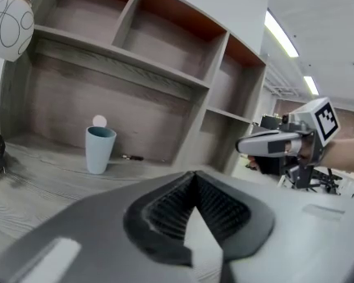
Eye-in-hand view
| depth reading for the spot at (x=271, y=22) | 85.0 cm |
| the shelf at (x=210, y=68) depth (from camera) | 35.9 cm |
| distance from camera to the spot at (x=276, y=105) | 402.5 cm |
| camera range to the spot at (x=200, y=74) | 40.7 cm |
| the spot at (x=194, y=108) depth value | 42.0 cm |
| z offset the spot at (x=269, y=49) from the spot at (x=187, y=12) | 154.1 cm |
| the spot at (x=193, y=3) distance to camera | 30.7 cm |
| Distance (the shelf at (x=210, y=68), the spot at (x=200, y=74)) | 5.4 cm |
